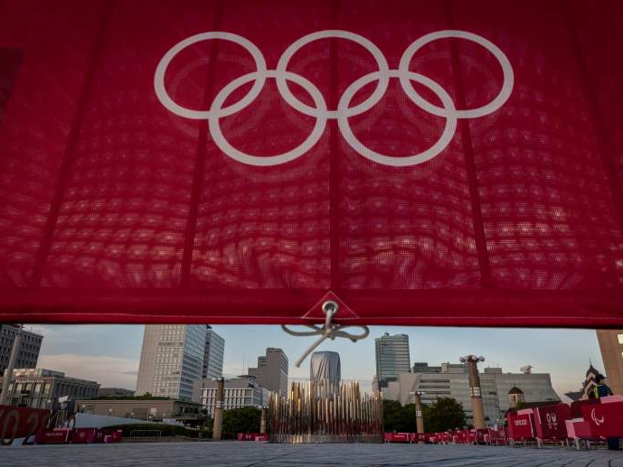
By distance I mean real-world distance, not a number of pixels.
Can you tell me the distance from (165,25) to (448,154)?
1.76 metres

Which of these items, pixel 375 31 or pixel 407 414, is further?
pixel 407 414

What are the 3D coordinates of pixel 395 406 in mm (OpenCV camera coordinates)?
(14345, 29552, 65658)

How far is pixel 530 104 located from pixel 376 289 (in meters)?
1.30

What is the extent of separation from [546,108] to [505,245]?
815mm

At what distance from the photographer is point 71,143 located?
1999 millimetres

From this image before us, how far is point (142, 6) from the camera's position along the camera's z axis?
228cm

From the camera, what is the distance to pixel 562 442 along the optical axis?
12406 millimetres

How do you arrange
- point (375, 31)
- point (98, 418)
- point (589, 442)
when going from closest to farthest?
point (375, 31) → point (589, 442) → point (98, 418)

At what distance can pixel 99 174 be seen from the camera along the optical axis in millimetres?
1949

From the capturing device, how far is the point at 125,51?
7.16 ft

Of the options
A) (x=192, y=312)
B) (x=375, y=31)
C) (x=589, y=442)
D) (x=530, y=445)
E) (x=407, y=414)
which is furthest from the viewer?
(x=407, y=414)

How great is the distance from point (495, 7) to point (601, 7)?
590mm

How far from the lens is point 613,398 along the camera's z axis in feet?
23.8

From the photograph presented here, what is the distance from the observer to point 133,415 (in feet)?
252

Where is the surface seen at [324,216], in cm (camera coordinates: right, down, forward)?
(6, -8, 184)

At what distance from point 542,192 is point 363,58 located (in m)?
1.18

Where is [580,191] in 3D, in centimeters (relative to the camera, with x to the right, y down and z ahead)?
(130, -21, 185)

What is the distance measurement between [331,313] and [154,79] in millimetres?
1595

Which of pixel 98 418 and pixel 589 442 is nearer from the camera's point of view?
pixel 589 442

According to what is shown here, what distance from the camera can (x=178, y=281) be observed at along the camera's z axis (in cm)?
170

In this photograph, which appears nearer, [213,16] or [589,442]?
[213,16]

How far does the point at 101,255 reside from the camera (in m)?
1.78
